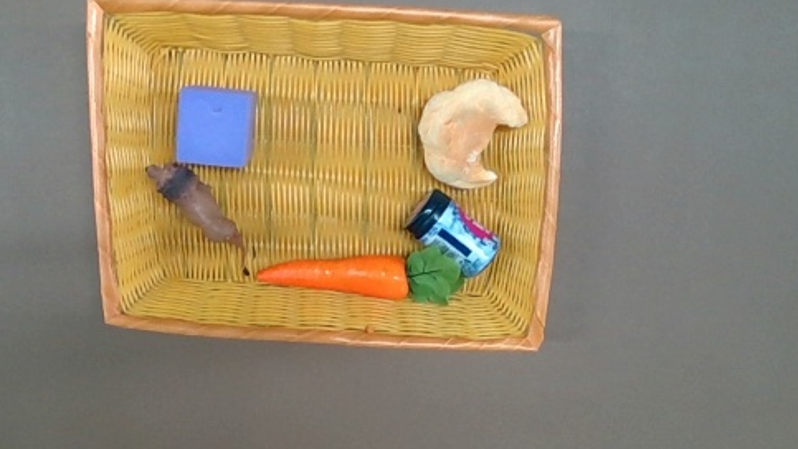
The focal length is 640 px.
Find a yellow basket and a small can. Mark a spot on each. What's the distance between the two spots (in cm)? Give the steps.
Yellow basket: pixel (334, 179), depth ≈ 60.5 cm
Small can: pixel (438, 223), depth ≈ 56.6 cm
Offset across the image ≈ 10.2 cm
Depth offset = 60.5 − 56.6 = 3.9 cm
Straight-line distance = √(offset across the image² + depth offset²) = √(10.2² + 3.9²) = 10.9 cm
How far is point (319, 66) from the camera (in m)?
0.59
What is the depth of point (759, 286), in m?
0.61
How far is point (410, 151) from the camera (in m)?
0.60
